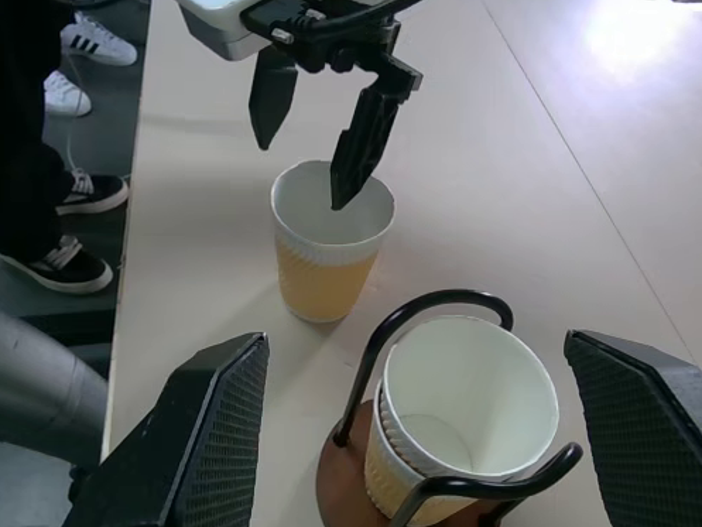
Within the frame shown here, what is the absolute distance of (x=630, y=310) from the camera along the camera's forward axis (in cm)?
42.4

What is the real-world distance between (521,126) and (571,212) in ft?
0.383

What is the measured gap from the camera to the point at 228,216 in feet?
1.356

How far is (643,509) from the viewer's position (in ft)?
0.242

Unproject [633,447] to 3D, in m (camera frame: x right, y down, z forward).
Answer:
(0.040, 0.026, 0.077)

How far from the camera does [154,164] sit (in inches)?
17.10

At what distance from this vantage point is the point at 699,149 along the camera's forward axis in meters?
0.583

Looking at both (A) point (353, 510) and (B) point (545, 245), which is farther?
(B) point (545, 245)

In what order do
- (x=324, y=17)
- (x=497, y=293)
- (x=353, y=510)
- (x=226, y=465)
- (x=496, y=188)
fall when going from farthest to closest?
1. (x=496, y=188)
2. (x=497, y=293)
3. (x=353, y=510)
4. (x=324, y=17)
5. (x=226, y=465)

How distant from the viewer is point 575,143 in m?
0.552

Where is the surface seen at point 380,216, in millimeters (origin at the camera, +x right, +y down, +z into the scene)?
(18, -27, 332)

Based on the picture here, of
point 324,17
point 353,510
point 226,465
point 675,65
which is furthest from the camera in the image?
point 675,65

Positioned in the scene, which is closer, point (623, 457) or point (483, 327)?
point (623, 457)

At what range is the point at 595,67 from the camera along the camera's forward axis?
65.2 cm

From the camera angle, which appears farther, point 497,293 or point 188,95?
point 188,95

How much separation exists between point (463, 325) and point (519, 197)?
0.269 metres

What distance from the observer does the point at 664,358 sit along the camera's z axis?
0.080 m

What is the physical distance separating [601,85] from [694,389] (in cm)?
64.2

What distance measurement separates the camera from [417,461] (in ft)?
0.714

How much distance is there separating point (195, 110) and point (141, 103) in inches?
1.76

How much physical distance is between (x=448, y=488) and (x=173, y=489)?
0.157 metres

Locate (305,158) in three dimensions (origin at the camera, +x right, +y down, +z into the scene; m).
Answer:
(-0.037, -0.086, 0.465)

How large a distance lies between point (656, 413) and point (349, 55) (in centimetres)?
22.5
